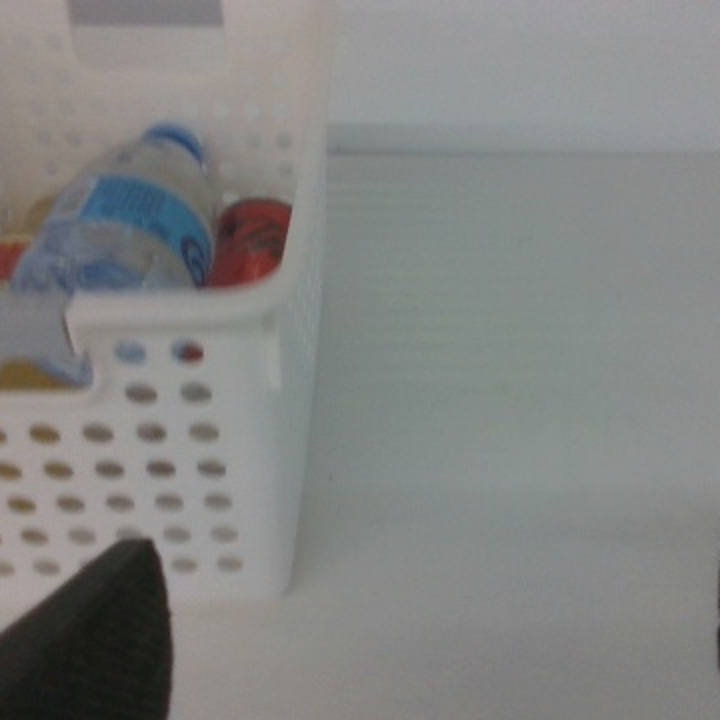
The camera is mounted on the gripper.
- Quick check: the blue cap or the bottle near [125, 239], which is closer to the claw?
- The bottle.
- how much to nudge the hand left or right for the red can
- Left by 87 millimeters.
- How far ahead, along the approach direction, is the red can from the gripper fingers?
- 339 millimeters.
